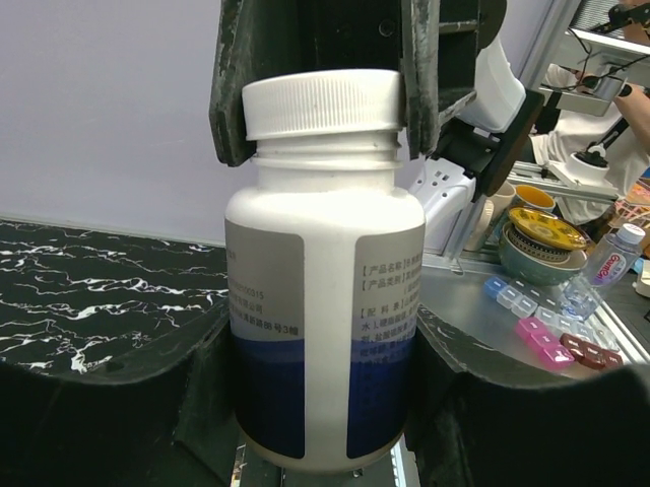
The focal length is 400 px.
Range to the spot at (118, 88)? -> Estimated at 59.0 centimetres.
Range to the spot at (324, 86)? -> Estimated at 7.7 centimetres.
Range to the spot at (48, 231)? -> Estimated at 63.4 centimetres.
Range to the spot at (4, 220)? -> Estimated at 63.6 centimetres.
